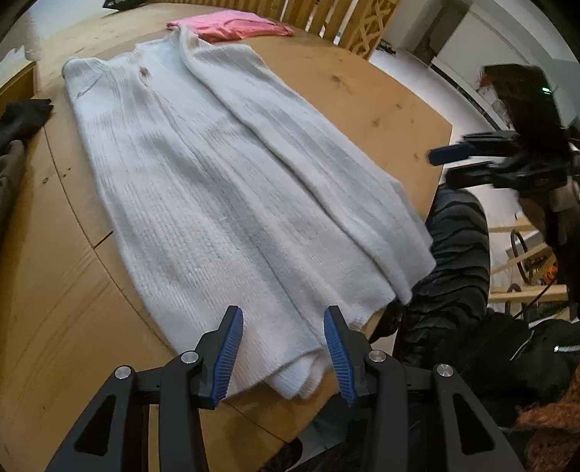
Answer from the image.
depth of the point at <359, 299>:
154 mm.
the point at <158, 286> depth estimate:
122 mm.
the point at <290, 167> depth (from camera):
180 mm.
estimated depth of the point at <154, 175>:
149 mm.
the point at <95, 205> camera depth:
132 mm.
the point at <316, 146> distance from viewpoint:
192 mm.
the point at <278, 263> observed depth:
146 mm.
